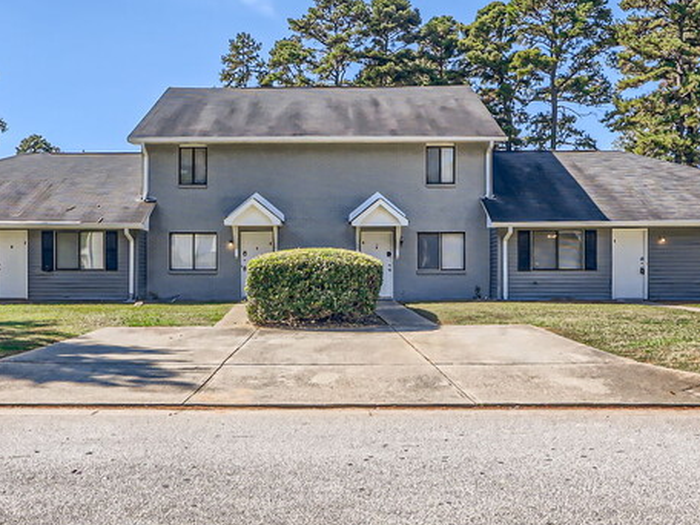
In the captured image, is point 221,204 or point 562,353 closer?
point 562,353

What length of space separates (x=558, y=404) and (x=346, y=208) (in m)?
16.4

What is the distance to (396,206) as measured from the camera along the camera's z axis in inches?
941

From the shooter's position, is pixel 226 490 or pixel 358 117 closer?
pixel 226 490

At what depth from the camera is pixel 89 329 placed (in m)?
14.3

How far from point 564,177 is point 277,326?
1515cm

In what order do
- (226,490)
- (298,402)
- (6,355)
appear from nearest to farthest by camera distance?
(226,490), (298,402), (6,355)

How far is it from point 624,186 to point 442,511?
76.2 ft

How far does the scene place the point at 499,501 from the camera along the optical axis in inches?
185

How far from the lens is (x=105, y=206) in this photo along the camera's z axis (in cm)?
2346

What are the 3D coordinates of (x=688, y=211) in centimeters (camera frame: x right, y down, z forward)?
(1055, -164, 2375)

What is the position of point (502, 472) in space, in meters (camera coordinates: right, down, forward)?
(1.07, 1.46, 5.38)

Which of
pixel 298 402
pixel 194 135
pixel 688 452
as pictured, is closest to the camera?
pixel 688 452

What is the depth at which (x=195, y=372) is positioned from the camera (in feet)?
31.5

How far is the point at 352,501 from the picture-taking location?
15.4 ft

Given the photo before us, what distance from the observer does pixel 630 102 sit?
3874 centimetres

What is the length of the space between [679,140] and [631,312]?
65.3 ft

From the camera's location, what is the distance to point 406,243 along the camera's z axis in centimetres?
2387

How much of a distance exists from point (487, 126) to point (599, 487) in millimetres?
20100

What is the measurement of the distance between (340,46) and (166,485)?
40.4 metres

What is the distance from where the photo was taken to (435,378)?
9258mm

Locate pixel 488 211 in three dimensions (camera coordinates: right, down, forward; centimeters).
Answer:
(434, -164, 2360)

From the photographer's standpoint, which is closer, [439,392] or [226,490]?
[226,490]
